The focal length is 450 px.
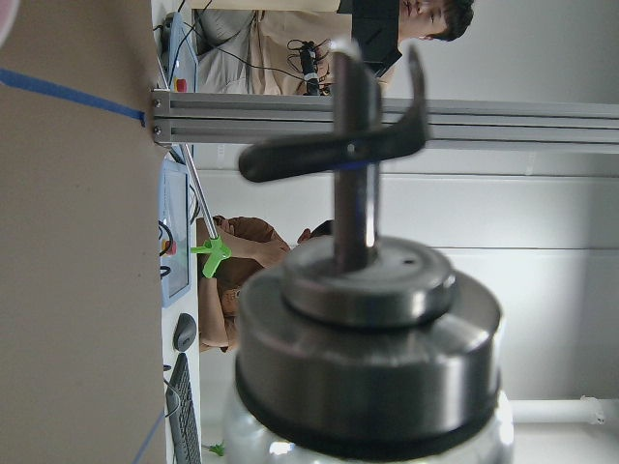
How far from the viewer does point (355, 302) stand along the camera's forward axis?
147mm

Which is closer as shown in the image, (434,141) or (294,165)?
(294,165)

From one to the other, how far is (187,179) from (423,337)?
0.963m

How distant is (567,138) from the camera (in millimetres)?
574

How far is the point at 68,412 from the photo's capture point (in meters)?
0.364

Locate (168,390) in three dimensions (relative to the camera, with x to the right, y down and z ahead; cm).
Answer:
(-31.9, 35.9, 100.6)

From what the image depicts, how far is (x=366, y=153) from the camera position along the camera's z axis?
15.4 centimetres

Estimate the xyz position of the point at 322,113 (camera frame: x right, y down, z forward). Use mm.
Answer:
(15, -144, 550)

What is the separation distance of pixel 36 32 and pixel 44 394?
260 millimetres

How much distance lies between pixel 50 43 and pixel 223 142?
0.794ft

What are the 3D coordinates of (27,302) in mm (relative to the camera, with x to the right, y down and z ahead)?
(-194, 49, 306)

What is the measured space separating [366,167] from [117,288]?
381 mm

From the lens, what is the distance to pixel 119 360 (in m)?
0.468

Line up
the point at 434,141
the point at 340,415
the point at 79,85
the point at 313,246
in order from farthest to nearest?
1. the point at 434,141
2. the point at 79,85
3. the point at 313,246
4. the point at 340,415

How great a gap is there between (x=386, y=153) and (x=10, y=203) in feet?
0.832

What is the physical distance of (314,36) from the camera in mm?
1616

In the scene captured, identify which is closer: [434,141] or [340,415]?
[340,415]

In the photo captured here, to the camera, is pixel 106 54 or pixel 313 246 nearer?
pixel 313 246

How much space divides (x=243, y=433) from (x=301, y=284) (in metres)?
0.059

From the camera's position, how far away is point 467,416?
0.150m

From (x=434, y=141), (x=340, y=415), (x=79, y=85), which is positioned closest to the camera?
(x=340, y=415)

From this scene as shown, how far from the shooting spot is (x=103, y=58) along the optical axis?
41.7 cm

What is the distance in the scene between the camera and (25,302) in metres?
0.303
